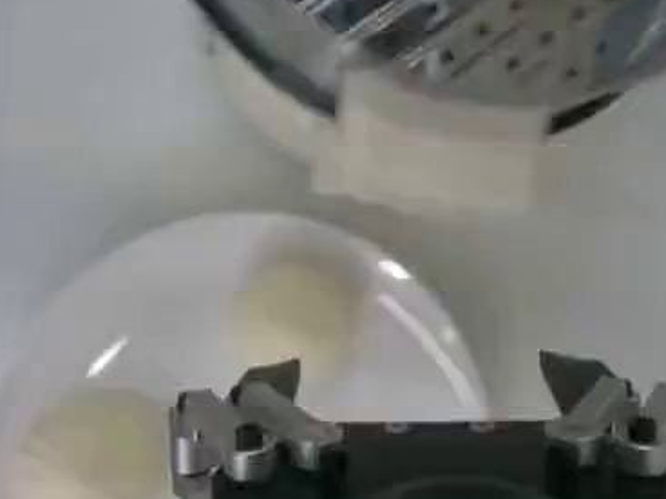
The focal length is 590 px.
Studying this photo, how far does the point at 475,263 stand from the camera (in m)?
0.424

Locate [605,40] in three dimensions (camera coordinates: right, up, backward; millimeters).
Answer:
(143, 110, -293)

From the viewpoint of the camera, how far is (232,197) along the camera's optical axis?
16.16 inches

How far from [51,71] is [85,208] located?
0.313 ft

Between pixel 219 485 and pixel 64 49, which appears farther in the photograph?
pixel 64 49

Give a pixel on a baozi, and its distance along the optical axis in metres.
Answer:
(294,306), 0.399 metres

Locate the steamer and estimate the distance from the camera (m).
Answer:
(357,13), 0.280 m

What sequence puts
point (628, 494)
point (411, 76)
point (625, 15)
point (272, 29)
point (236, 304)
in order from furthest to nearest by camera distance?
point (236, 304), point (625, 15), point (272, 29), point (411, 76), point (628, 494)

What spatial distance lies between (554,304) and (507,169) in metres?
0.230

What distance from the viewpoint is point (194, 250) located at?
386mm

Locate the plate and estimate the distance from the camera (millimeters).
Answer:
(158,293), 388 millimeters

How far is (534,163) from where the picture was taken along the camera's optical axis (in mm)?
233

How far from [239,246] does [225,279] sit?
0.077 ft

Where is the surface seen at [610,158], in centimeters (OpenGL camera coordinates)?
(21.9, 7.2, -44.3)

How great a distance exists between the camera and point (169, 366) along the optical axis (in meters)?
0.392

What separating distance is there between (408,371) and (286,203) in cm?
14.2

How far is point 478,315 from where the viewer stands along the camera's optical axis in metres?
0.420

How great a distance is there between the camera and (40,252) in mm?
396

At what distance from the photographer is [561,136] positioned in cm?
44.0

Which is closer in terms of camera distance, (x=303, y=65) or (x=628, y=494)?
(x=628, y=494)
